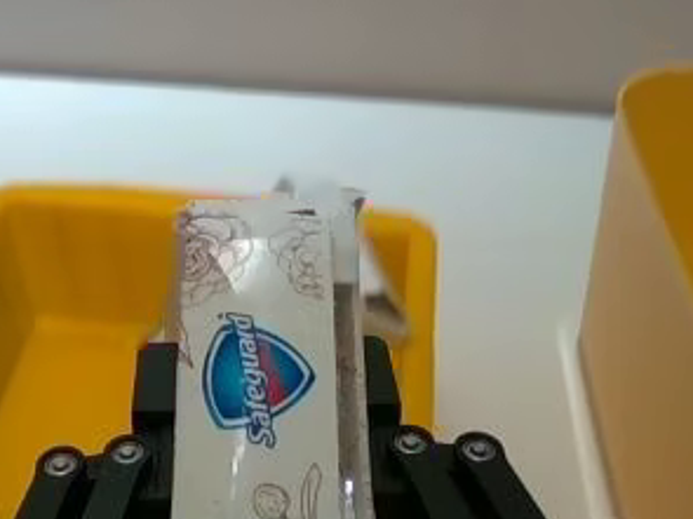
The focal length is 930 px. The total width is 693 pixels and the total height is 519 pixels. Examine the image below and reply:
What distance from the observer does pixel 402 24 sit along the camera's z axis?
0.520 m

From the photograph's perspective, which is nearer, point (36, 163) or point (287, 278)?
point (287, 278)

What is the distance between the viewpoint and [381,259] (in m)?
0.351

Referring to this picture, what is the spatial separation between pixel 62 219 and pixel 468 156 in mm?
235

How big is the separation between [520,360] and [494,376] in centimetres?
1.6

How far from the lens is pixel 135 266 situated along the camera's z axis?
0.375 metres

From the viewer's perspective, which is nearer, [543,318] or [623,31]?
[543,318]

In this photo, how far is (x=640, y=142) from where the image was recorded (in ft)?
1.215

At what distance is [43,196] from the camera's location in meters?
0.356

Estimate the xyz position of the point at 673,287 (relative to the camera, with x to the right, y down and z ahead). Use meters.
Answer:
(0.093, 0.008, 0.279)

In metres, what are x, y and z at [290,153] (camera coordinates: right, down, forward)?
(-0.031, -0.058, 0.501)

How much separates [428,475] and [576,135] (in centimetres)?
40.3

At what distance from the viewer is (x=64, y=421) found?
360 millimetres

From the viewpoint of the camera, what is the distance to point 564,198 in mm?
486

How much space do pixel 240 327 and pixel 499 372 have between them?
0.920 ft

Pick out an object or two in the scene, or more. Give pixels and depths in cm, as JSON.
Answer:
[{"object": "white patterned soft pack", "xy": [261, 346], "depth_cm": 13.3}]

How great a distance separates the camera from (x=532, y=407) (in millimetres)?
388

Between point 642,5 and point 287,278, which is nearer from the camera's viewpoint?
point 287,278
